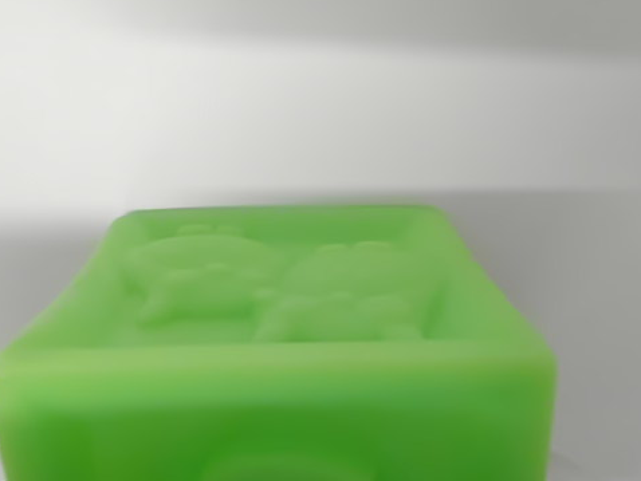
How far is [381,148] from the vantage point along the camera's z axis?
11.2cm

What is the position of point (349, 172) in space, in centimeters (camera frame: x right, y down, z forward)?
(0.5, -1.1, 11.3)

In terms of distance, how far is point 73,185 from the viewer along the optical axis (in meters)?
0.112

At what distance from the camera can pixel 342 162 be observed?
11.3 centimetres

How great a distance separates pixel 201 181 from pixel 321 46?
0.029 m

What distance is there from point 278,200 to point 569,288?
51 millimetres

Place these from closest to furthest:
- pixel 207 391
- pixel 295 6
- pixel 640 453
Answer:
pixel 207 391 < pixel 295 6 < pixel 640 453

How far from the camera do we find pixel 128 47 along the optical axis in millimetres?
106

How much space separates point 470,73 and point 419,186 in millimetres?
20

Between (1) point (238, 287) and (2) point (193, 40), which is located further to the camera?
(2) point (193, 40)

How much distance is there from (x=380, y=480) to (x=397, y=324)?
0.67 inches

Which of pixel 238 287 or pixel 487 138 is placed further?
pixel 487 138

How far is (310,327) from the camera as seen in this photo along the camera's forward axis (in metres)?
0.078

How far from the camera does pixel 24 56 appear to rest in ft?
0.349

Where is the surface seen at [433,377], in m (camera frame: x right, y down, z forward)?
(0.012, 0.014, 0.071)

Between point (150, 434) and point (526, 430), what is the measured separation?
0.129 feet

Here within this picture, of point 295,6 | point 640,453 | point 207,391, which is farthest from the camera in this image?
point 640,453

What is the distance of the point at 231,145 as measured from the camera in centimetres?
11.1

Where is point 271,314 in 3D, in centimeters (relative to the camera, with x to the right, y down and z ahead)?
(-0.6, 0.9, 8.0)

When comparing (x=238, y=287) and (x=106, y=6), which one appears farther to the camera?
(x=106, y=6)

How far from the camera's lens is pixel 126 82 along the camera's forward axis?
108mm

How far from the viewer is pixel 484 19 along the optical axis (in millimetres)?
104
